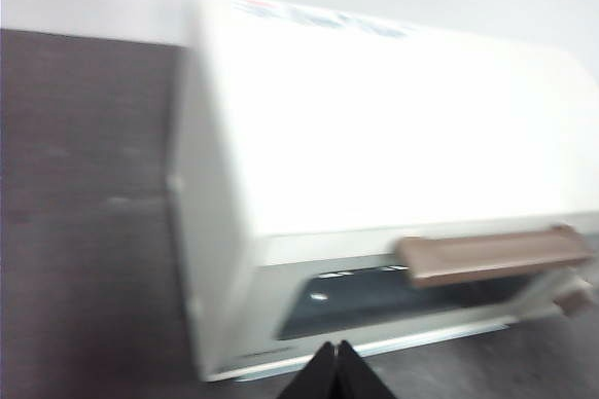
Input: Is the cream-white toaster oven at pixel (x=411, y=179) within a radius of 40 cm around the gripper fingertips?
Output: yes
